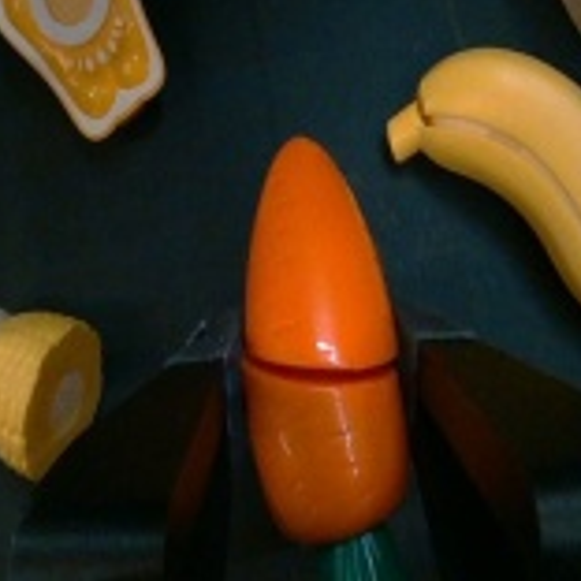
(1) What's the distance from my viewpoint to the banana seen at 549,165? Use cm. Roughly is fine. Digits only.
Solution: 17
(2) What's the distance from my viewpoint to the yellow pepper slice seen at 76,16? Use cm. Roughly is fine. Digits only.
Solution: 18
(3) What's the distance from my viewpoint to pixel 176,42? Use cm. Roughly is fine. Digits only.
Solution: 21
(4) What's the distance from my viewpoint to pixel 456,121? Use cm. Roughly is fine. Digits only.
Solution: 18
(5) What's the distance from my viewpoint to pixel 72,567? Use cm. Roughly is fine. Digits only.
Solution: 6
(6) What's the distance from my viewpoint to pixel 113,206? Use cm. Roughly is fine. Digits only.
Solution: 20
